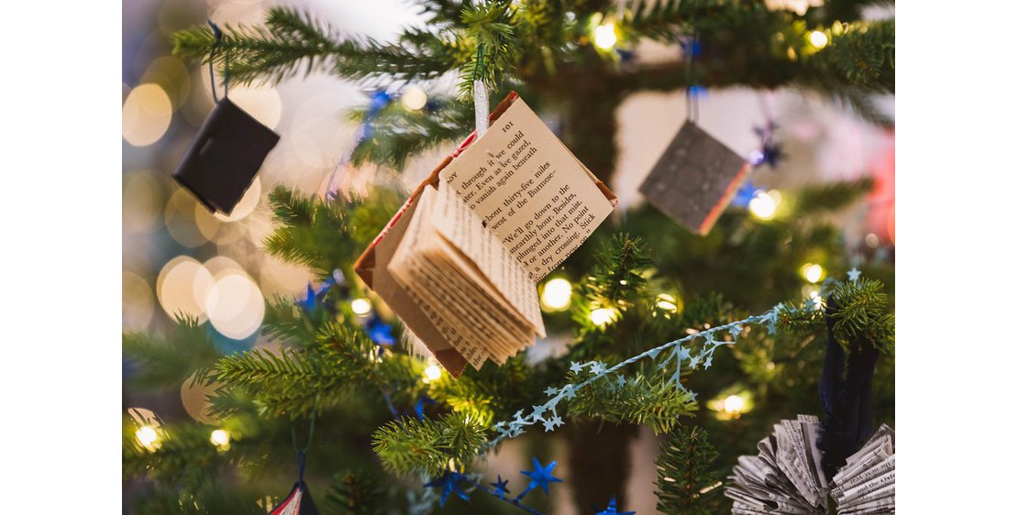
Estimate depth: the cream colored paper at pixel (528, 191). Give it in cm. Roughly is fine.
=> It's about 25cm away.
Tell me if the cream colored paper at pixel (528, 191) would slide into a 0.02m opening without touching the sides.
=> no
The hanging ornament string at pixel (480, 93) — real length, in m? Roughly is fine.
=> Roughly 0.03m.
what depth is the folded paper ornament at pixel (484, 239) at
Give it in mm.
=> It's roughly 237mm from the lens.
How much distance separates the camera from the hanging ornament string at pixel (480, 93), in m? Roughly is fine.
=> Its depth is about 0.25m.
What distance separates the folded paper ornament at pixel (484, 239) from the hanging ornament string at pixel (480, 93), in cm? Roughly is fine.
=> Best guess: 5cm.
